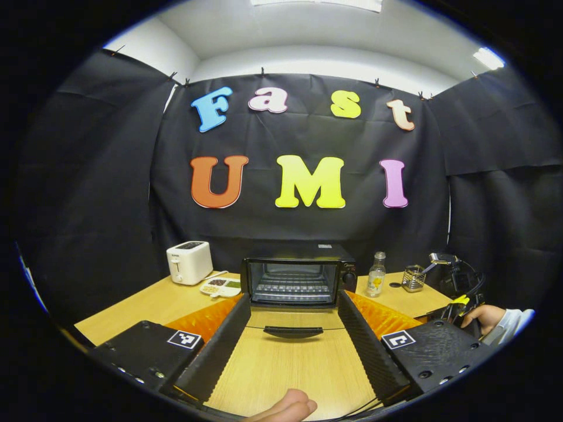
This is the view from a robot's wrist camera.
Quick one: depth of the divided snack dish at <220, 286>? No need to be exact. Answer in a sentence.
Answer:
From the viewpoint of this photo, the divided snack dish at <220, 286> is 607 mm away.
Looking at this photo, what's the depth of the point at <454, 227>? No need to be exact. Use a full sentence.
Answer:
The camera's distance to the point at <454, 227> comes out to 709 mm.
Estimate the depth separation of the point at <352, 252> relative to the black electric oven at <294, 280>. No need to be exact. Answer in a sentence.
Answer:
The point at <352, 252> sits deeper in the scene than the black electric oven at <294, 280>, by 197 mm.
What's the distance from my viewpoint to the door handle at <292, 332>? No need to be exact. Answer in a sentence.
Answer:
Measured from the camera, the door handle at <292, 332> is 319 mm away.
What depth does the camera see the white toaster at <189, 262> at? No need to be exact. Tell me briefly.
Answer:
The white toaster at <189, 262> sits 601 mm from the camera.
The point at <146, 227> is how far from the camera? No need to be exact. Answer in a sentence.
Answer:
Measured from the camera, the point at <146, 227> is 774 mm away.
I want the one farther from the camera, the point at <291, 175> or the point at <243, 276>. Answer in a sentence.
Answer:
Comparing the point at <243, 276> and the point at <291, 175>, the more distant object is the point at <291, 175>.
